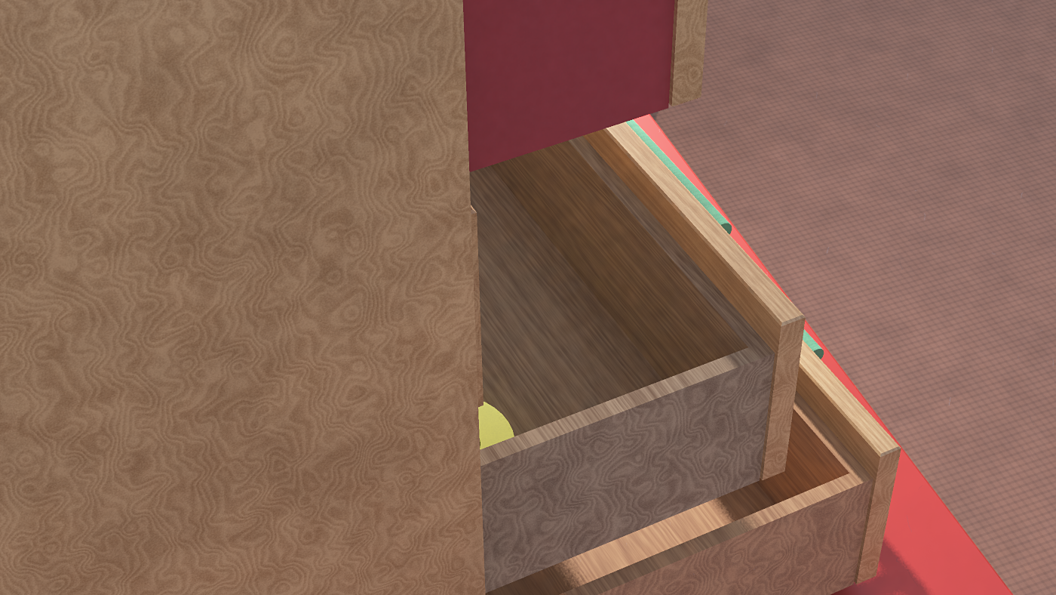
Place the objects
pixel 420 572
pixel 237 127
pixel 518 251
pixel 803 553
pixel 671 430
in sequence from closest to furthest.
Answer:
pixel 237 127, pixel 420 572, pixel 671 430, pixel 803 553, pixel 518 251

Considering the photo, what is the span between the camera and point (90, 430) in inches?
21.95

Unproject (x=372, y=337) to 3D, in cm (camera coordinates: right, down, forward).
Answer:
(-5.2, 1.3, 59.1)

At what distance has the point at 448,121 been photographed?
548 millimetres

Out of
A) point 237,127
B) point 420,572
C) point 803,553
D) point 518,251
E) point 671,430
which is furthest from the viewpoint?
point 518,251

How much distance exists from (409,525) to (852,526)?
0.284 m

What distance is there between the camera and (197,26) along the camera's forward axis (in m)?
0.485

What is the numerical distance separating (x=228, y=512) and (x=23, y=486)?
7.8 centimetres

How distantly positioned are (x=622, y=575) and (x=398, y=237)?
0.285 meters

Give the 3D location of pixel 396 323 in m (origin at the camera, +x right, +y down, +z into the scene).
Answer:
(-0.044, 0.009, 0.592)

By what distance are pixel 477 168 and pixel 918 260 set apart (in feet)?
5.965

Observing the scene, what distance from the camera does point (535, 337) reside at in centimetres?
86.1

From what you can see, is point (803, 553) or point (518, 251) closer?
point (803, 553)

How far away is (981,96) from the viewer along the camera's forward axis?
102.53 inches

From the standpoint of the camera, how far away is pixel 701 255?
0.777m

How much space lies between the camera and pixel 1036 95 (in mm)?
2605

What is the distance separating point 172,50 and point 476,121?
0.419ft

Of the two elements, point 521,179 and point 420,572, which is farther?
point 521,179

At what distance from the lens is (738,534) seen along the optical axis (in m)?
0.817

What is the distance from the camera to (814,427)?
0.866 m

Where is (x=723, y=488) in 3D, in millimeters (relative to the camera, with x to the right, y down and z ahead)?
(87, 85, 786)

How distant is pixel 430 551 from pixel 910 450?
149.5 cm
